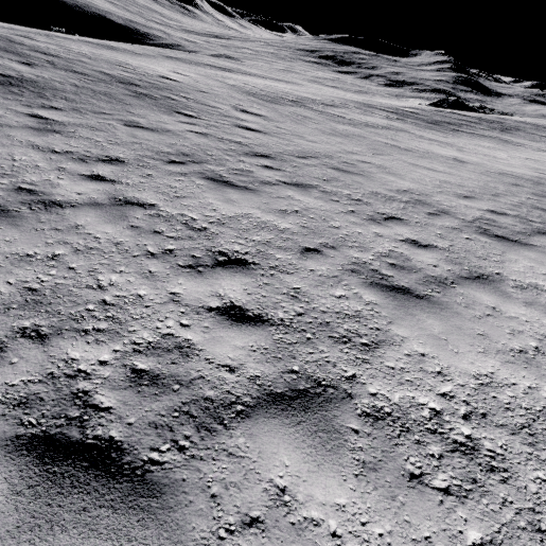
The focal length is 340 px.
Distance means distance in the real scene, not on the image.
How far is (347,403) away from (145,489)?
1740 millimetres

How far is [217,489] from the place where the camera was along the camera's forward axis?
2.17m

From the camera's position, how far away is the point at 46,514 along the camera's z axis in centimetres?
185

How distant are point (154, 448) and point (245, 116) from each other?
13.8m

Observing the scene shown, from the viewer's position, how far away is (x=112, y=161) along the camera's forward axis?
6.77m

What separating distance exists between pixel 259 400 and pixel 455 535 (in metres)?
1.59

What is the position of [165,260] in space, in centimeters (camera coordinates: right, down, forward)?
(-137, -16, 426)

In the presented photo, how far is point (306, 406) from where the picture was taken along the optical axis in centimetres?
287

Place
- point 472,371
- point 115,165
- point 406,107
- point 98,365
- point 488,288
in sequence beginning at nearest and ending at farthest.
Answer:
point 98,365 → point 472,371 → point 488,288 → point 115,165 → point 406,107

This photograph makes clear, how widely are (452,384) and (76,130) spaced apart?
29.4ft

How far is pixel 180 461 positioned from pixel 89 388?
95 cm

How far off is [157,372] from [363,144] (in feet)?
43.8

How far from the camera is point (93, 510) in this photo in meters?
1.92

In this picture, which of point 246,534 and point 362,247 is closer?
point 246,534

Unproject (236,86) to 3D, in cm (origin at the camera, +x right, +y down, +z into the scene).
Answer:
(-217, -1087, 2032)

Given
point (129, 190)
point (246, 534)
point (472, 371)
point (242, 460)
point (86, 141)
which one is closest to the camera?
point (246, 534)

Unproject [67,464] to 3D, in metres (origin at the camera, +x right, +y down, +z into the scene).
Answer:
(-1.35, 1.26, 2.08)

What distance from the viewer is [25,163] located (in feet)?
19.0

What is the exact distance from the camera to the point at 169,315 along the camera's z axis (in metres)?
3.44

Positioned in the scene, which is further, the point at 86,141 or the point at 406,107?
the point at 406,107

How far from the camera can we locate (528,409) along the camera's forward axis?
332 centimetres

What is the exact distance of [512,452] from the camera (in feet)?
9.42

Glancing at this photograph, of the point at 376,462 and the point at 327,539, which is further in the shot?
the point at 376,462
